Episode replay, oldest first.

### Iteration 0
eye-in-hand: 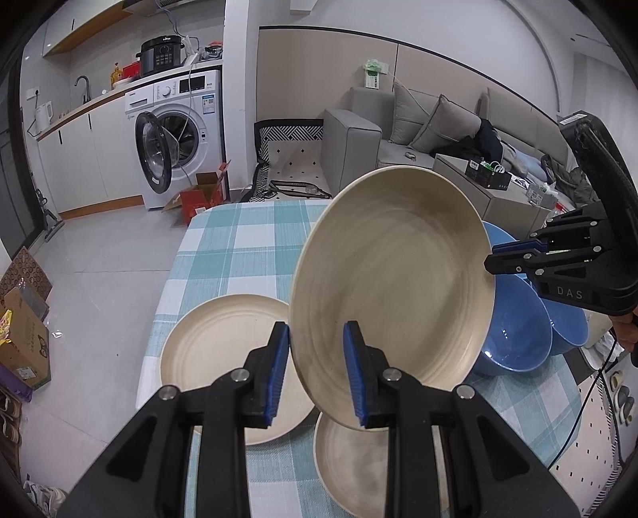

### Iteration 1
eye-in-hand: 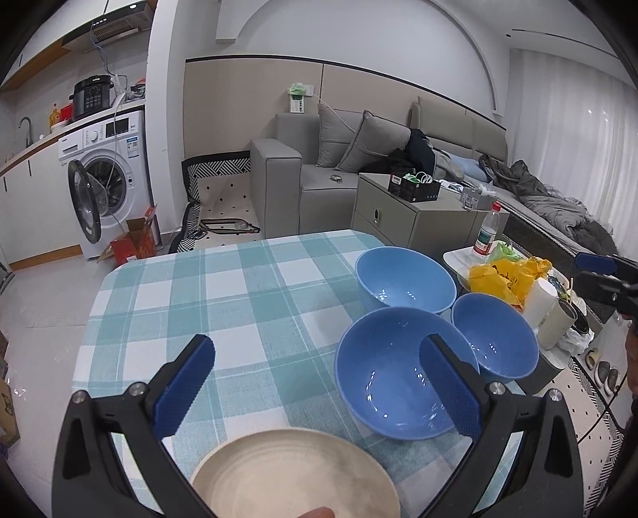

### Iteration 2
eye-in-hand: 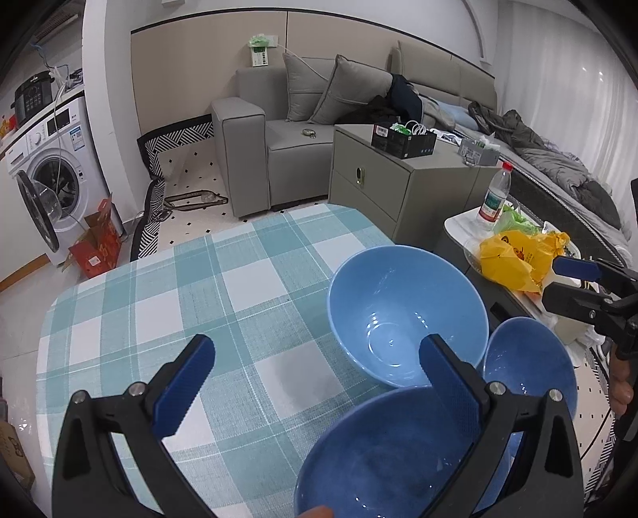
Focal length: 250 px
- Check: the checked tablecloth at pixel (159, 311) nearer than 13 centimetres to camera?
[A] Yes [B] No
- B
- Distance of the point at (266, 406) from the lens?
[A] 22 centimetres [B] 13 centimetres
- A
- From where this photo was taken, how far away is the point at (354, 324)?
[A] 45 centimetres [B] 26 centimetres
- B
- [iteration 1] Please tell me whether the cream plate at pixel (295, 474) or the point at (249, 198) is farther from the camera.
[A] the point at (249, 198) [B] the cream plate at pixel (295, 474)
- A
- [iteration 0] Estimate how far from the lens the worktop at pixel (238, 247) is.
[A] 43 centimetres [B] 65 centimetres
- A
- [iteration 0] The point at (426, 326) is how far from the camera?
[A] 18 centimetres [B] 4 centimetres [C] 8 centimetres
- A
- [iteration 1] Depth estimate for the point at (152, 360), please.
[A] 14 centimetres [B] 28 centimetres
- B
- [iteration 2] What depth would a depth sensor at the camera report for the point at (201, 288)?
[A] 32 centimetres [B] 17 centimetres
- A
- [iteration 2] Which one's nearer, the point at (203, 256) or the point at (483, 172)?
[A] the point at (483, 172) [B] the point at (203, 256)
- B
